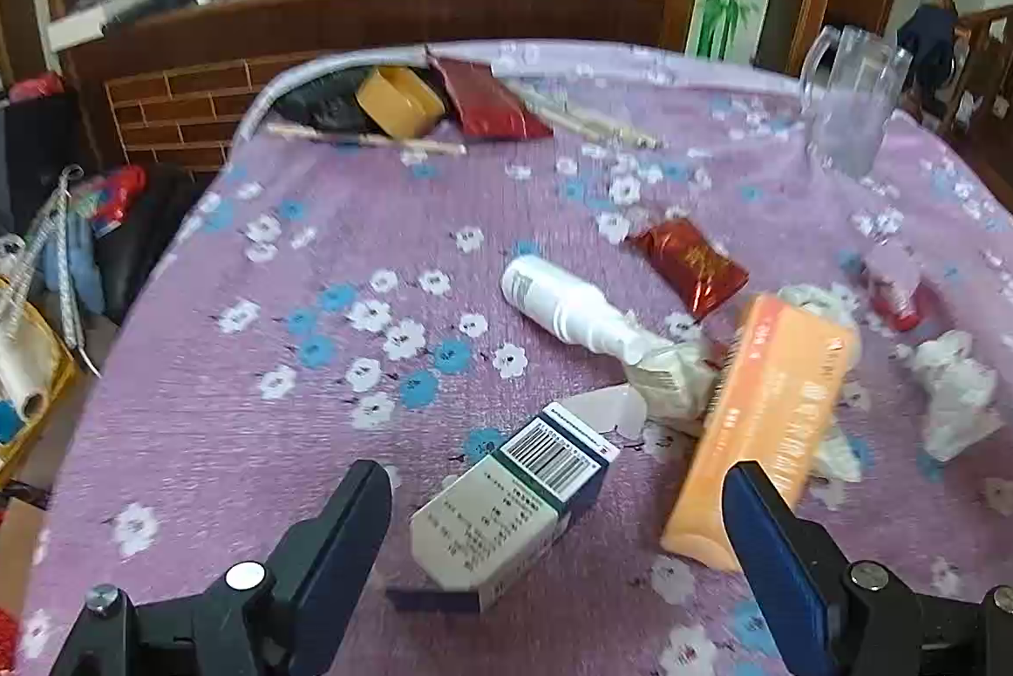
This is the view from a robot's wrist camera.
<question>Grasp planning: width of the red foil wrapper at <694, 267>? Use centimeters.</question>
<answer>3.8 centimeters</answer>
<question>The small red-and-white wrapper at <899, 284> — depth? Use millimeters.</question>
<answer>315 millimeters</answer>
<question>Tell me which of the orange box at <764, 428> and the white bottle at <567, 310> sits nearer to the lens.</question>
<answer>the orange box</answer>
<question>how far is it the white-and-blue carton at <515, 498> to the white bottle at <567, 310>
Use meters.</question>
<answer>0.095 meters</answer>
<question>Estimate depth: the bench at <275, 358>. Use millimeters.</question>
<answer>251 millimeters</answer>
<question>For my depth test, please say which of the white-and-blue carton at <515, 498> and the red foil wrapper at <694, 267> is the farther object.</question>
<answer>the red foil wrapper</answer>
